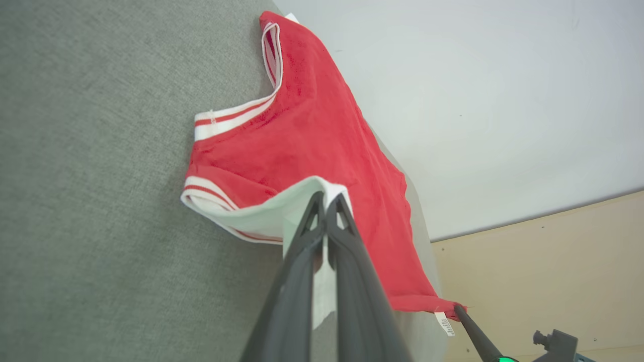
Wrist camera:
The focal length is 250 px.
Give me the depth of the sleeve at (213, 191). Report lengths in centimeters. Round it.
18cm

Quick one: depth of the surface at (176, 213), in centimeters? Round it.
17cm

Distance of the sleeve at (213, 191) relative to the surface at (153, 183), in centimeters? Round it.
4cm

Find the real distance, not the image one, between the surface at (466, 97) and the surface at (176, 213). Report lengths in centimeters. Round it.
79cm

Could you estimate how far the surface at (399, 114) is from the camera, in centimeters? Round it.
74cm

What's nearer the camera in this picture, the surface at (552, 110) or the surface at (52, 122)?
the surface at (52, 122)

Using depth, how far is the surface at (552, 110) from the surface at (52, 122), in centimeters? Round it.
106cm

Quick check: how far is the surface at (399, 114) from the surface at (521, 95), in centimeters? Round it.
35cm

